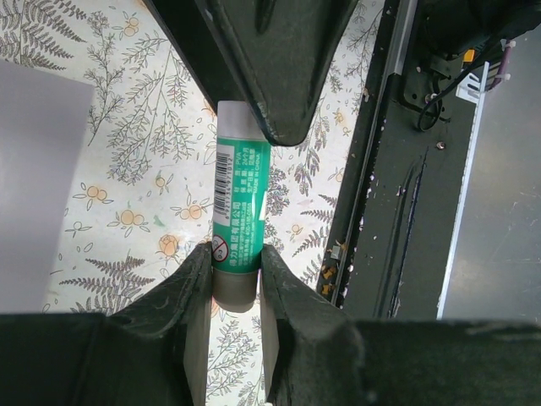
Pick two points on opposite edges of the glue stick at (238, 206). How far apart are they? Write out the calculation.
Actual size ≈ 1.8 cm
Edges: (214, 206), (265, 208)
Size in pixels = √((265 − 214)² + (208 − 206)²) = 51 px
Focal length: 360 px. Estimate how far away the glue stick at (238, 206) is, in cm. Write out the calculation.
Distance = focal length × actual size / size in pixels = 360 × 1.8 / 51 = 12.7 cm
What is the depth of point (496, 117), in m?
0.45
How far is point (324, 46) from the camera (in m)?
0.10
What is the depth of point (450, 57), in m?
0.41
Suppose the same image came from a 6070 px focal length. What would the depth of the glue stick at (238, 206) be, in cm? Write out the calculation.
Distance = focal length × actual size / size in pixels = 6070 × 1.8 / 51 = 214.2 cm
